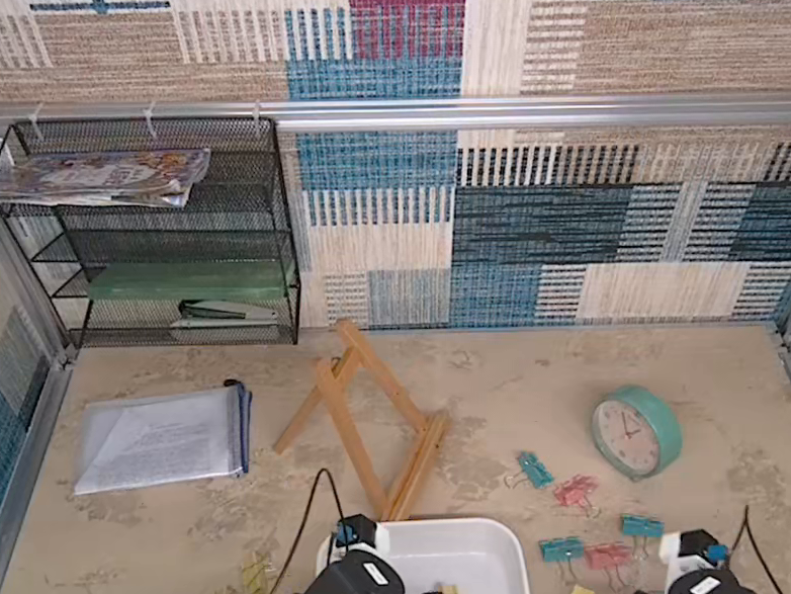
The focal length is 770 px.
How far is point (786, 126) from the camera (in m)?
1.00
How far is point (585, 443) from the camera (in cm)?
108.5
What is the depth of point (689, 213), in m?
1.11
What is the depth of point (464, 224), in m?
1.11
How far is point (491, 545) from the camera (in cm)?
92.8
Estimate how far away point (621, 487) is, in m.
1.04
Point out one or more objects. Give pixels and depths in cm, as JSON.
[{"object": "teal binder clip", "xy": [536, 472], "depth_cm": 104.4}, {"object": "wooden easel stand", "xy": [331, 374], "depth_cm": 87.4}, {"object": "magazine on shelf top", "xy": [144, 177], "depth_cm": 87.9}, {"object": "black mesh shelf rack", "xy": [115, 273], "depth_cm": 111.6}, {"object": "black stapler on shelf", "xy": [194, 314], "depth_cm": 112.7}]
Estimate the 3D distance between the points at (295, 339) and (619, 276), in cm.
51.1
